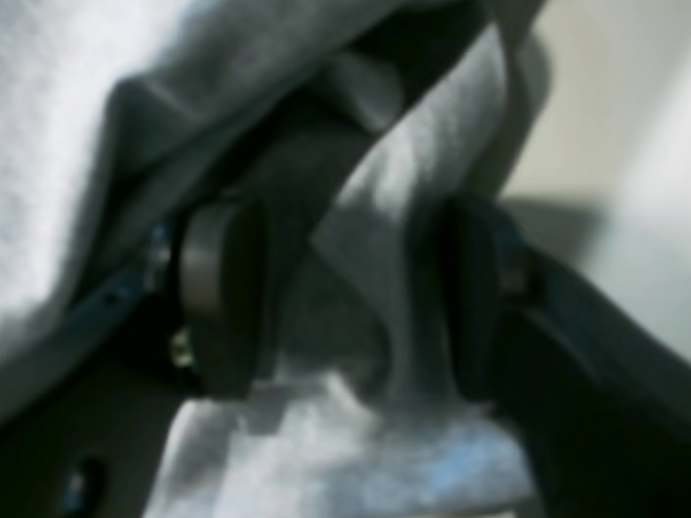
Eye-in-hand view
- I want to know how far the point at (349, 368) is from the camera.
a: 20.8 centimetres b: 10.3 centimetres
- b
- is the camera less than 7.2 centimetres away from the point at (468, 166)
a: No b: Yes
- a
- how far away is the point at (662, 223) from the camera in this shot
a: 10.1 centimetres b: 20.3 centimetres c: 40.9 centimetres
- a
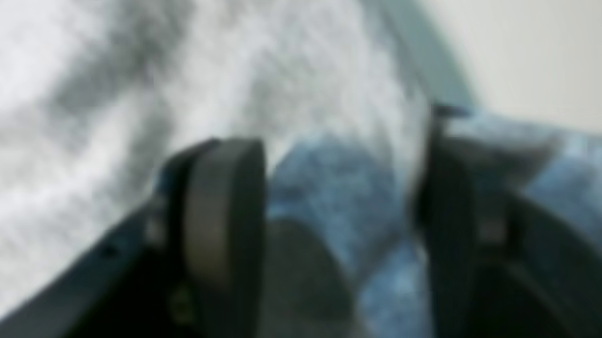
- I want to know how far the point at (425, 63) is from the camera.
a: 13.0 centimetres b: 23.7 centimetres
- a
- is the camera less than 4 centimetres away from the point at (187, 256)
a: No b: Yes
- a
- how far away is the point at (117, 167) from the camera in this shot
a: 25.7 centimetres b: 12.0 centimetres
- b
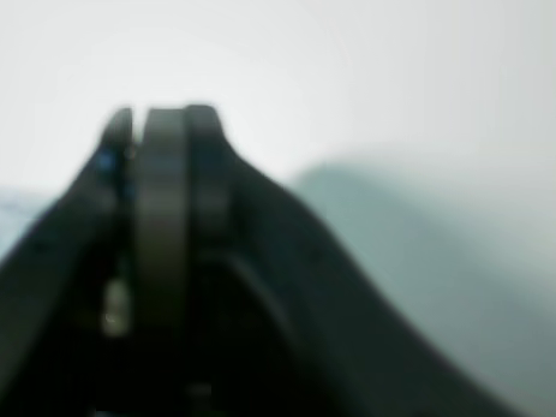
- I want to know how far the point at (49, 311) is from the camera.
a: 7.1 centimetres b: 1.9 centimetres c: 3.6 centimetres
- a
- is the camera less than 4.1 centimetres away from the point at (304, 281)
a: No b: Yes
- a
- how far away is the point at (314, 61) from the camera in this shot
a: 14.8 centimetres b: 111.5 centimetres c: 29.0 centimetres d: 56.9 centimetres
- a
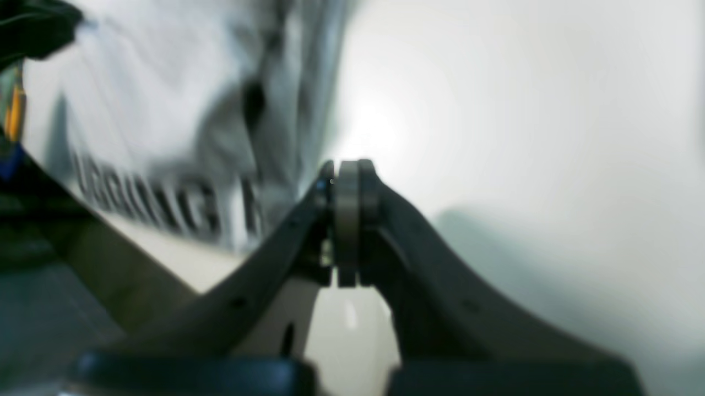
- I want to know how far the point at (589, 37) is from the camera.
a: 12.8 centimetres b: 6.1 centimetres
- a
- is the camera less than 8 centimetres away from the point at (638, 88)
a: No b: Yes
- a
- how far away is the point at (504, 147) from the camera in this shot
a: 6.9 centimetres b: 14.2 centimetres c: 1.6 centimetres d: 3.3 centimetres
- b
